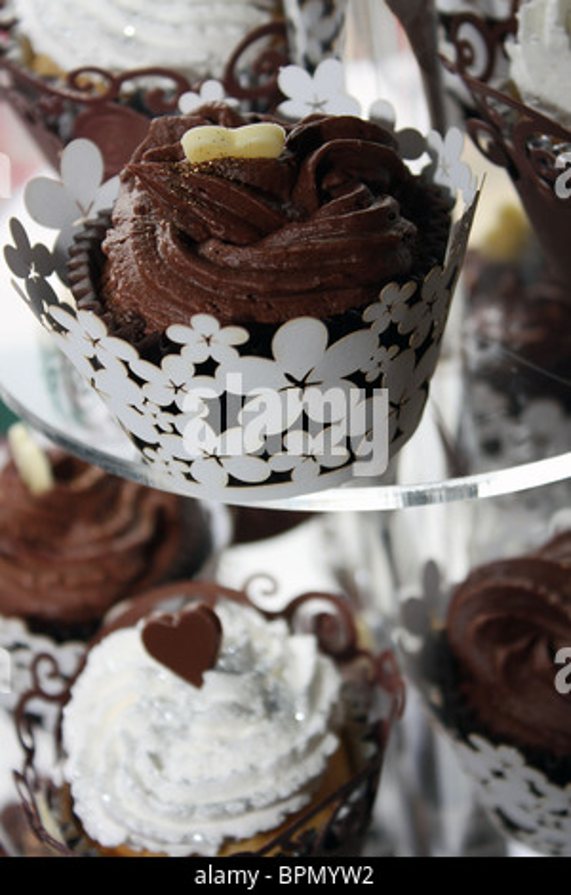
Question: the chocolate cupcake seen at (273, 288) or the cupcake with white frosting seen at (221, 732) nearer to camera
Answer: The chocolate cupcake

Question: the chocolate frosting swirl seen at (265, 227) or the decorative cupcake wrapper seen at (305, 829) nearer to camera
Answer: The chocolate frosting swirl

Question: What does the chocolate cupcake seen at (273, 288) measure across? Measure in centimeters. Round it.
Answer: ~7 centimeters

Question: camera to the white flower cutout seen at (71, 193) distance pls
Measure in centimeters. Round it.
Answer: ~33 centimeters

Question: Quick one: is the cupcake with white frosting seen at (221, 732) under 4.7 centimeters wide? (yes/no)
Answer: No

Question: Which is largest, the chocolate frosting swirl seen at (265, 227) or the decorative cupcake wrapper seen at (305, 829)?
Answer: The decorative cupcake wrapper

